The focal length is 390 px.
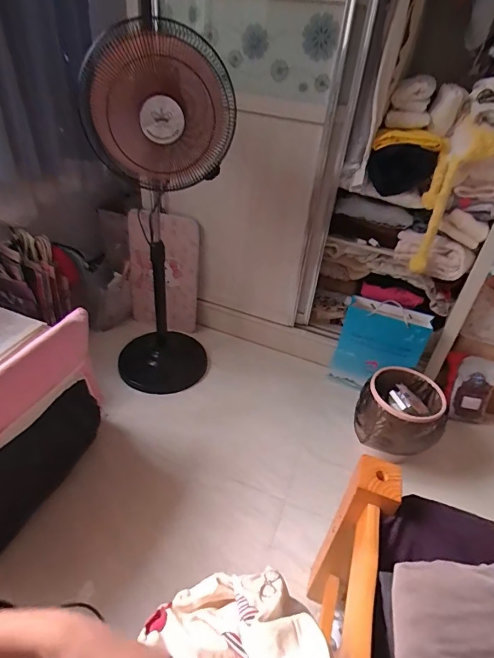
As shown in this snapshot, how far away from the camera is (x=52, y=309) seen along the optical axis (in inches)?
56.25

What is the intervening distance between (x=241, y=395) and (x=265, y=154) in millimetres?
840

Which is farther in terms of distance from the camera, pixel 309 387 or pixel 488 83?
pixel 309 387

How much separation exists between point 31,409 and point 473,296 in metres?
1.221

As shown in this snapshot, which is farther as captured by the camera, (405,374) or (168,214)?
(168,214)

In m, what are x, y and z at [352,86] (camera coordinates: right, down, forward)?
(0.284, -0.651, 1.050)

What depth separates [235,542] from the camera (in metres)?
1.013

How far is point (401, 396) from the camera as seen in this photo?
1166 mm

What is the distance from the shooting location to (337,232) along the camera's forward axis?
1338 mm

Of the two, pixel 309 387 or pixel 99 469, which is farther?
pixel 309 387

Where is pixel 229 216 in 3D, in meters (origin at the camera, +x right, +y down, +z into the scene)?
(-0.063, -0.399, 1.389)

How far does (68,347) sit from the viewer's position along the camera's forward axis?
0.891 meters

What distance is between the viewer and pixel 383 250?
133.0cm

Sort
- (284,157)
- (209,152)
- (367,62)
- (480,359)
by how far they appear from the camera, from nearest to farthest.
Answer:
1. (209,152)
2. (367,62)
3. (284,157)
4. (480,359)

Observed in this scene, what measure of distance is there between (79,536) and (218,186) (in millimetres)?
1102

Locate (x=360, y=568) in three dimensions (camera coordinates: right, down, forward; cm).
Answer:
(17.6, 37.1, 60.7)

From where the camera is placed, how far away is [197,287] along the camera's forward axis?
1.603m

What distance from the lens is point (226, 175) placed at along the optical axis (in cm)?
124.3

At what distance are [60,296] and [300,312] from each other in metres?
0.898

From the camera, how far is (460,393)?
133.6cm

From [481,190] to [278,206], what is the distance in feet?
1.962

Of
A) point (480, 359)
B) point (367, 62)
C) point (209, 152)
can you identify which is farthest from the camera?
point (480, 359)

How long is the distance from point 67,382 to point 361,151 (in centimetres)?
100.7
